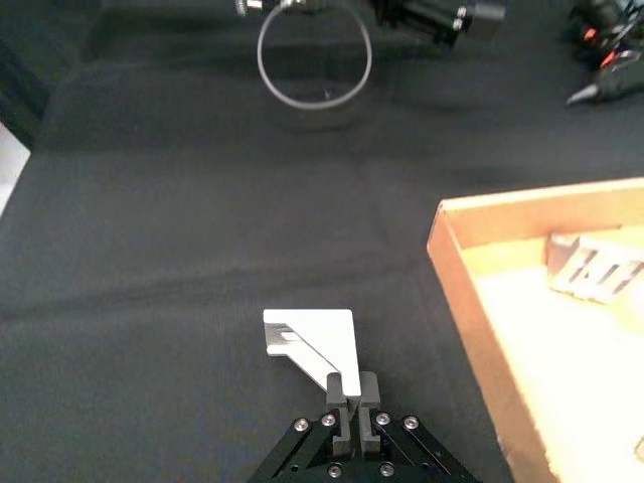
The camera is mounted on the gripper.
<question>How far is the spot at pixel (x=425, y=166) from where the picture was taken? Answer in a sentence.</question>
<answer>The estimated depth of the spot at pixel (x=425, y=166) from the camera is 29.3 centimeters.</answer>
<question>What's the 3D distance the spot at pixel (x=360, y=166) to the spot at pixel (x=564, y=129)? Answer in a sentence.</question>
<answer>Measured point to point, the spot at pixel (x=360, y=166) and the spot at pixel (x=564, y=129) are 17.7 centimeters apart.</answer>
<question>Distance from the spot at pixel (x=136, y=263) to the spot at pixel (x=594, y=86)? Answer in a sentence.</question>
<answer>The straight-line distance between the spot at pixel (x=594, y=86) and the spot at pixel (x=136, y=263) is 38.8 centimeters.</answer>
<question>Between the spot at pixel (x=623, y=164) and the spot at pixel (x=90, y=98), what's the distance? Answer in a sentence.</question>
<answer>Going straight from the spot at pixel (x=623, y=164) to the spot at pixel (x=90, y=98) covers 44.0 centimeters.</answer>
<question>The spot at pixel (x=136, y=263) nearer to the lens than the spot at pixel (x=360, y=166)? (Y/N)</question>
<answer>Y</answer>
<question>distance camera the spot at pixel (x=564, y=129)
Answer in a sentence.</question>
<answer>The distance from the camera to the spot at pixel (x=564, y=129) comes out to 32.3 centimeters.</answer>
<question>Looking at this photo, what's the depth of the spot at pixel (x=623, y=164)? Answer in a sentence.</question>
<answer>Looking through the camera, the spot at pixel (x=623, y=164) is about 29.9 centimeters away.</answer>
